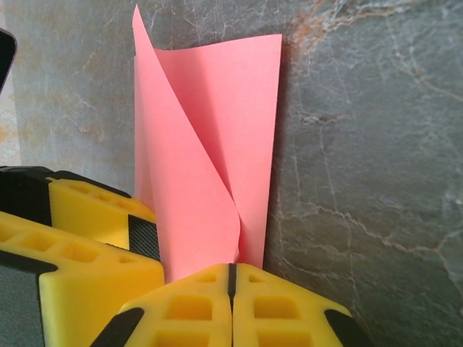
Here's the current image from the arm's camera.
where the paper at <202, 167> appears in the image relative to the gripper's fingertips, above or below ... above
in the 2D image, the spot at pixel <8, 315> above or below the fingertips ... below
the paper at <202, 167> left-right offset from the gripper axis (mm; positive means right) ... -12
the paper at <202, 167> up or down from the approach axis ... up
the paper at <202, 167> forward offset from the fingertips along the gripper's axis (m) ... 0.02
